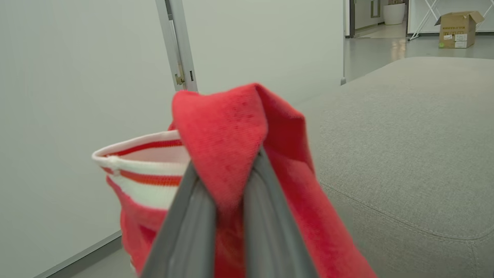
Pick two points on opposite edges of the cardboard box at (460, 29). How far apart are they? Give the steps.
True size ≈ 36.5 cm
Opposite edges: (440, 28), (475, 30)
Size in pixels = √((475 − 440)² + (30 − 28)²) = 35 px
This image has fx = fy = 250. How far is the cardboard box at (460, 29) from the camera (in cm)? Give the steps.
Depth = focal length × true size / size in pixels = 250 × 36.5 / 35 = 260.7 cm
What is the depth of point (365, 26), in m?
4.327
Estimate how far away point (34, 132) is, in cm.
63.1
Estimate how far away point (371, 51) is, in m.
3.032
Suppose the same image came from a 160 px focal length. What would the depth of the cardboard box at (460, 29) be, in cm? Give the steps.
Depth = focal length × true size / size in pixels = 160 × 36.5 / 35 = 166.9 cm
